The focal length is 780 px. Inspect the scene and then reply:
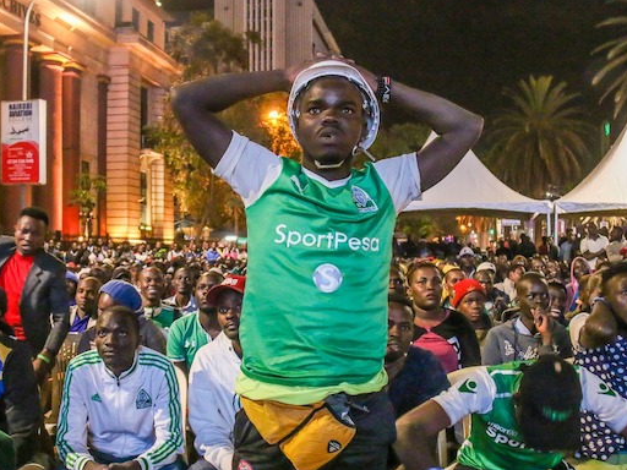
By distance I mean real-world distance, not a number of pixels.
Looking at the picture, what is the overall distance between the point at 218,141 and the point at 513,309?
560 centimetres

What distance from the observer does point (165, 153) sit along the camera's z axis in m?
32.2

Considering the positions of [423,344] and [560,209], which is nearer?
[423,344]

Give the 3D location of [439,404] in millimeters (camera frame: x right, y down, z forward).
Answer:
(506, 683, 3105)

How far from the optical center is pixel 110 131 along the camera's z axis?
3485cm

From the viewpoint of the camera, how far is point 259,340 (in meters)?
2.21

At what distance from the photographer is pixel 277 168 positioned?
7.58ft

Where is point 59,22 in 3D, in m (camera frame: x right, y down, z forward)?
(-9.64, -8.06, 29.79)

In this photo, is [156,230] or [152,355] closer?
[152,355]

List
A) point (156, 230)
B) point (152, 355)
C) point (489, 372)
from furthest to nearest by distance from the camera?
point (156, 230) → point (152, 355) → point (489, 372)

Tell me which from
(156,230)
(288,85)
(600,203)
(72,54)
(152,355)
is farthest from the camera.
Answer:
(156,230)

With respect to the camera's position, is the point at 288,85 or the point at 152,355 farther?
the point at 152,355

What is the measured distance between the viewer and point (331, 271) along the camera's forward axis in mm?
2174

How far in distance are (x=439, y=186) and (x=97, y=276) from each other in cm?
1025

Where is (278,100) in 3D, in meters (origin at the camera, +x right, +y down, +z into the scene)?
(-1.37, -5.30, 30.79)

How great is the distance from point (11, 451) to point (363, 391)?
78.6 inches

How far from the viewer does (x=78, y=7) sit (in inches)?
1212

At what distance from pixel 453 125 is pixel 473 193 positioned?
1435cm

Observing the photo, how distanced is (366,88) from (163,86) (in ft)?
125

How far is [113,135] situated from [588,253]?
25.3 metres

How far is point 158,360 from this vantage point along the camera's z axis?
452 cm

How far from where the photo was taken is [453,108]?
2.54 meters

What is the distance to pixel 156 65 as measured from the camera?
37597 mm
